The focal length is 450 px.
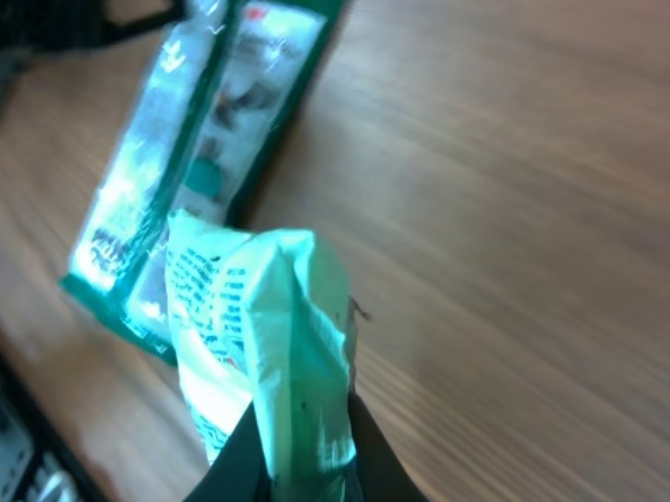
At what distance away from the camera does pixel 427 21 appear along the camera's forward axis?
0.261 m

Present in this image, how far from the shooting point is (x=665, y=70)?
21.1 cm

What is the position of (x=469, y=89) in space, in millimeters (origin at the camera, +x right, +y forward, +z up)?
(72, 247, 87)

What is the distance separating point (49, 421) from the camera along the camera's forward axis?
374mm

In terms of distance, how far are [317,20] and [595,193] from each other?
0.618ft

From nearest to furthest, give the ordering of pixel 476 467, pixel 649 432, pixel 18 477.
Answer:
pixel 649 432, pixel 476 467, pixel 18 477

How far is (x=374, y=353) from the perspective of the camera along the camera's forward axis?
0.845 ft

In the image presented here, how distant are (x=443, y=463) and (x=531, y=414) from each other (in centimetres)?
5.2

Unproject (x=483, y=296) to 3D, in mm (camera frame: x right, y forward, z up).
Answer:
(76, 236, -23)

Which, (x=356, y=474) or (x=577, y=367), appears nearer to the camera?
(x=356, y=474)

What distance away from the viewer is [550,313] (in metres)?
0.222

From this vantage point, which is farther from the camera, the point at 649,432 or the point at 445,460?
the point at 445,460

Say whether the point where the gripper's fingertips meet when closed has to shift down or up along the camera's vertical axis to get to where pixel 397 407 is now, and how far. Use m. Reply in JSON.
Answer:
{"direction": "down", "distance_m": 0.051}

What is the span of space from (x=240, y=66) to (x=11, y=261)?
1.018 ft

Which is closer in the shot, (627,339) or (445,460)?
(627,339)

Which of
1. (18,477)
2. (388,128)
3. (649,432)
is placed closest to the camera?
(649,432)

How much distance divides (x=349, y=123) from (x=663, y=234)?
169 millimetres

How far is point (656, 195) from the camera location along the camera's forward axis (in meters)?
0.209

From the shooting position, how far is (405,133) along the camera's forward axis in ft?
0.855

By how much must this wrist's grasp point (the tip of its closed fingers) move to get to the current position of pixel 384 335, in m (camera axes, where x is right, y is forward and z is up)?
(0.033, 0.161, -0.013)

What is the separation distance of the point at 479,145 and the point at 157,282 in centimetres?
22.8

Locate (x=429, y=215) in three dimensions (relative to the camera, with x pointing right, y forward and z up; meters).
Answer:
(0.051, 0.251, 0.020)

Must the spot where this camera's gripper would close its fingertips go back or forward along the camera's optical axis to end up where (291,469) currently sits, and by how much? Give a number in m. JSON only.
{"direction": "back", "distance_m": 0.024}

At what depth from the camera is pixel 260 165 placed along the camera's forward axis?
29.2 centimetres

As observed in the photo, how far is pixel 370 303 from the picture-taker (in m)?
0.261

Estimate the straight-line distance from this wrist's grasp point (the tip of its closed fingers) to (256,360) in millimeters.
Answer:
28
